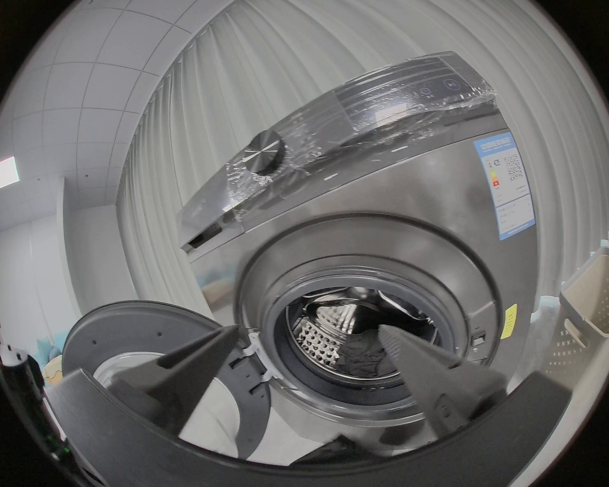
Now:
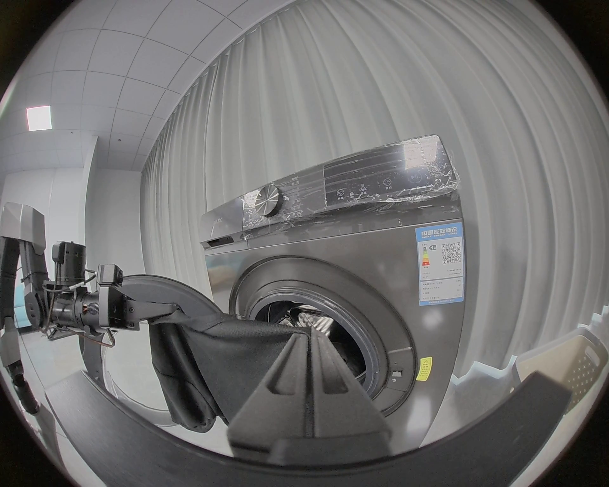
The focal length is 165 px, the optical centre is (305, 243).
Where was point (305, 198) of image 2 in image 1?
[319, 132]
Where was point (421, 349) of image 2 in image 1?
[506, 297]
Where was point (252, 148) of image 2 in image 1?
[223, 142]
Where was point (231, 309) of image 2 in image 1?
[239, 325]
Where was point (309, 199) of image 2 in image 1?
[326, 131]
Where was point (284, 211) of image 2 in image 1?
[292, 157]
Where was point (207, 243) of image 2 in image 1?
[190, 245]
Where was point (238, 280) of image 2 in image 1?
[238, 283]
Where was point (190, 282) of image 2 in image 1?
[187, 304]
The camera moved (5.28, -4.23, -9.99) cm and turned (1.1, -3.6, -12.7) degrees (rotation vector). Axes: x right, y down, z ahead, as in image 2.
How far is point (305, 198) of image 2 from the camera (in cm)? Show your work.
Match in image 1: (319, 132)
Lens distortion: too large to triangulate
Estimated depth ≈ 26.5 cm
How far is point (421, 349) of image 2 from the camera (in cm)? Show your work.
Match in image 1: (506, 297)
Lens distortion: too large to triangulate
Estimated depth ≈ 19.6 cm
